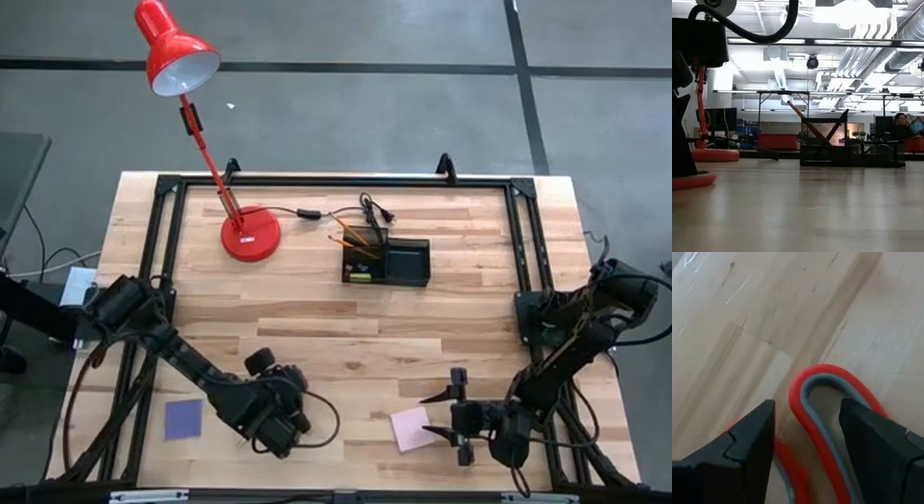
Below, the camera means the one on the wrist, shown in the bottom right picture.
### Estimate how far the red-handled scissors seen at (828, 395) sits to the left or right of the gripper tips.
It's 0.007 m right.

